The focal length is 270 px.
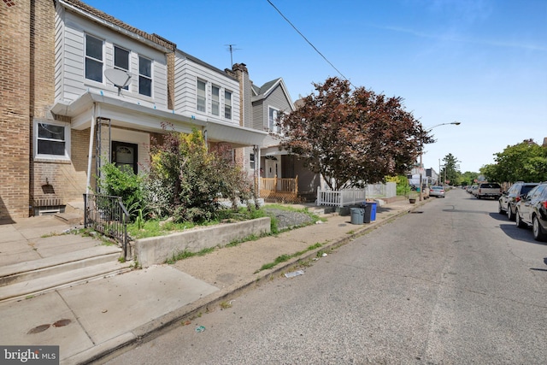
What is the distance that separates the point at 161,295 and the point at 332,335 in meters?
2.48

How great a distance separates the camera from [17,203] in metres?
8.14

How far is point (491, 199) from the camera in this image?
3256 centimetres

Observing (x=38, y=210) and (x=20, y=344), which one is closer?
(x=20, y=344)

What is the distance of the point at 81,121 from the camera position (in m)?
8.81

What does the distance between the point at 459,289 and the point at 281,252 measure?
349 cm

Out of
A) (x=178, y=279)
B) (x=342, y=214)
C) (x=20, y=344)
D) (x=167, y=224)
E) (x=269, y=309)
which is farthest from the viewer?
(x=342, y=214)

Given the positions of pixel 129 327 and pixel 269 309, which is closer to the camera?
pixel 129 327

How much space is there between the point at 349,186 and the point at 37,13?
1580 centimetres

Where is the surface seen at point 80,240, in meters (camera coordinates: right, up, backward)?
(-4.14, -1.25, -5.77)

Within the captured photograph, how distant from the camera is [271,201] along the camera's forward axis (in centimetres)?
1691

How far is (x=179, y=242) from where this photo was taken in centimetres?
559

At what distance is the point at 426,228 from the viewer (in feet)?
35.4

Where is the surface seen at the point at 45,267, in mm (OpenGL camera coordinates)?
(-3606, -1353, -4258)

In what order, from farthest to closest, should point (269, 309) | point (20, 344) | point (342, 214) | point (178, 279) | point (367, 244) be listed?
point (342, 214), point (367, 244), point (178, 279), point (269, 309), point (20, 344)

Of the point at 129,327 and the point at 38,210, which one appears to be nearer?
the point at 129,327

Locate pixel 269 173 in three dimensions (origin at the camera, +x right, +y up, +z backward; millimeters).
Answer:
(-286, 698, -19969)

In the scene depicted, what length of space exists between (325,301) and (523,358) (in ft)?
7.18

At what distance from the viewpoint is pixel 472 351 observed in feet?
9.29

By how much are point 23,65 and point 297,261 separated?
10.4 m

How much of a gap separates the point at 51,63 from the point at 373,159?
13.4 m

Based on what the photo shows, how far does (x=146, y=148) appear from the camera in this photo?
36.4 ft

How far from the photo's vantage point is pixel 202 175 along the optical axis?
670 centimetres
